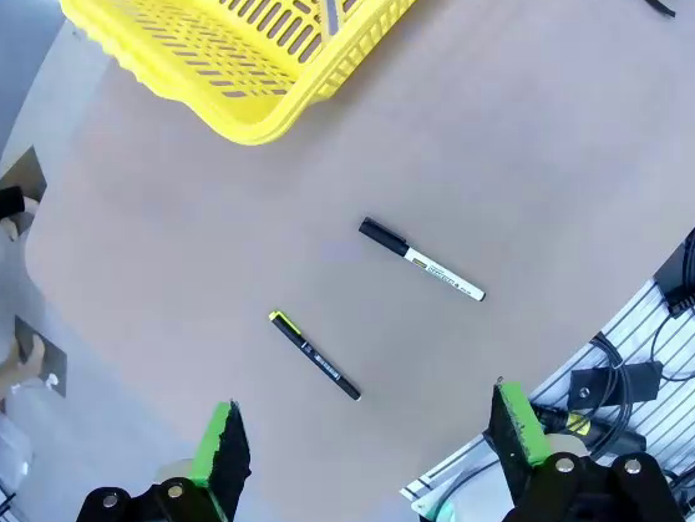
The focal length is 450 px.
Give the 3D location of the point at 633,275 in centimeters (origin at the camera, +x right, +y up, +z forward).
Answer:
(28.7, -1.4, 39.1)

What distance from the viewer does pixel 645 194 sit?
1.212ft

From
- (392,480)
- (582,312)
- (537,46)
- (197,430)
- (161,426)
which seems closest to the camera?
(537,46)

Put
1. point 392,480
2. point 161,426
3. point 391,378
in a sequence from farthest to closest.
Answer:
point 161,426 > point 392,480 > point 391,378

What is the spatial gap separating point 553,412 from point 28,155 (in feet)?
6.608

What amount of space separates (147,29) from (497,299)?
382 millimetres

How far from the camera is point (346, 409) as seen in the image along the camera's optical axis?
1.606 ft

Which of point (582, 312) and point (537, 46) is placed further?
point (582, 312)

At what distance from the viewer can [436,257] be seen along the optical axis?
42.7 cm

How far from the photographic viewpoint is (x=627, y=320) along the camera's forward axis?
1.775 ft

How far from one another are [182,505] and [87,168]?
0.508 m

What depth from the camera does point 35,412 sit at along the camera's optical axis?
6.327 ft

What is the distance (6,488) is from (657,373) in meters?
3.812

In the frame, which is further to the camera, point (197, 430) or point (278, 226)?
point (197, 430)

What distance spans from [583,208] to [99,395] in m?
2.026

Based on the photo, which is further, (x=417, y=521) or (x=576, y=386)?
(x=417, y=521)

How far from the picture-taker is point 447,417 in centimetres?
46.9

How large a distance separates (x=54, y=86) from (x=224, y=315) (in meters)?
1.587

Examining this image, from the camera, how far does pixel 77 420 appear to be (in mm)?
1847

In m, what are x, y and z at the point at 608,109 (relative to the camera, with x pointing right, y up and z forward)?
(0.244, 0.142, 0.357)

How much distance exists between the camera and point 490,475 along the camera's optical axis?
60.7cm

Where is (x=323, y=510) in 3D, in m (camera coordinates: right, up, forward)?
(-0.031, -0.332, 0.540)

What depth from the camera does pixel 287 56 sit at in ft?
1.298
